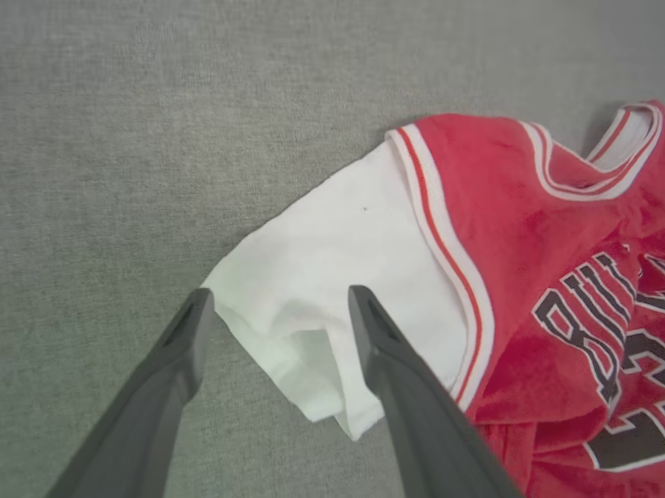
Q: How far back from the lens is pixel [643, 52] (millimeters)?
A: 396
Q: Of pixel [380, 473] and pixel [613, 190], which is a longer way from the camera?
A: pixel [613, 190]
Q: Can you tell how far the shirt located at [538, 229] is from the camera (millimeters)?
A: 211
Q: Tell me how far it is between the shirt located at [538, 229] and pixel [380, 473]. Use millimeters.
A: 164
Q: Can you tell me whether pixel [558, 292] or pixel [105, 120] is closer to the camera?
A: pixel [105, 120]
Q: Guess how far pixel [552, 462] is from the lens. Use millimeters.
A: 184
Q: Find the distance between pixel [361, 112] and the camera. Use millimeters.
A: 206
